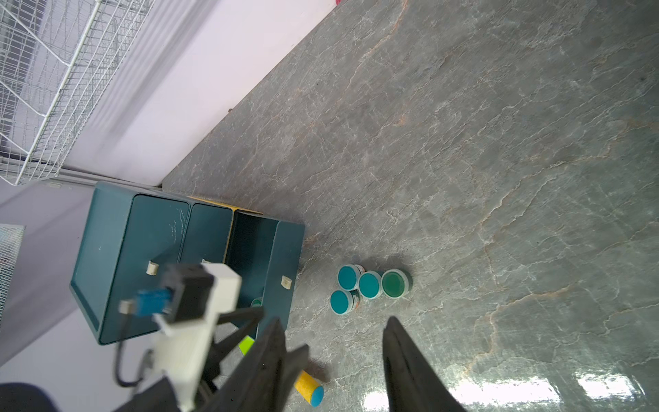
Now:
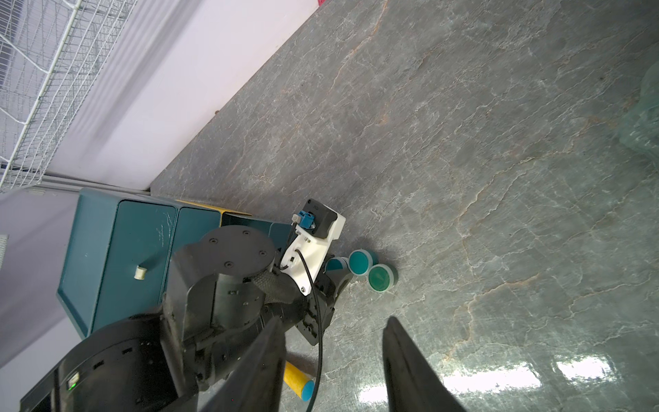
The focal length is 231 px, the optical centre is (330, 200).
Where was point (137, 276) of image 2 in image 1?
[149, 271]
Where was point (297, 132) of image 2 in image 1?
[311, 131]
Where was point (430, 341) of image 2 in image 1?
[448, 351]
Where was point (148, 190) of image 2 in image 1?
[160, 186]
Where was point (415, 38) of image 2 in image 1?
[437, 37]
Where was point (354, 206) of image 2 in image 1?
[369, 208]
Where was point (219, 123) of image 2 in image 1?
[232, 121]
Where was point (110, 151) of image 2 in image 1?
[125, 147]
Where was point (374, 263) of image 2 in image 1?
[389, 267]
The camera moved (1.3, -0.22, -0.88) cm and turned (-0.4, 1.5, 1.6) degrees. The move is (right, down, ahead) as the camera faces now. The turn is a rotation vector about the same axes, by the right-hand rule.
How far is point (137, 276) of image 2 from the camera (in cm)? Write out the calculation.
Same point in image 1: (149, 271)
Lens distortion: small
Without the rotation = (149, 271) rotated by (0.4, -1.5, -1.6) degrees = (142, 276)
Disparity in x = 142 - 137 = 5 px, too small to triangulate
Depth by eye ≈ 32.3 cm
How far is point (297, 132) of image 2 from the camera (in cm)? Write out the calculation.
Same point in image 1: (311, 131)
Lens distortion: small
Without the rotation = (311, 131) rotated by (0.4, -1.5, -1.6) degrees = (303, 130)
Disparity in x = 303 - 297 = 6 px, too small to triangulate
Depth by eye ≈ 46.9 cm
